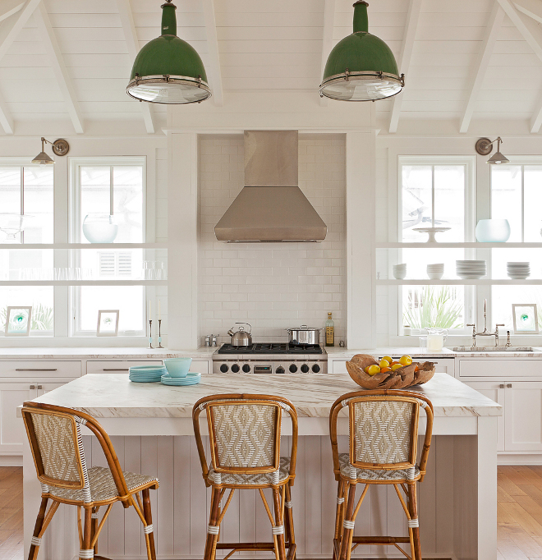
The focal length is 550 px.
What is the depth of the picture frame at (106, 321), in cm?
541.0
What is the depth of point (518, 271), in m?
5.199
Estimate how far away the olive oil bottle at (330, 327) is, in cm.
525.0
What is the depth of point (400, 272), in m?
5.285
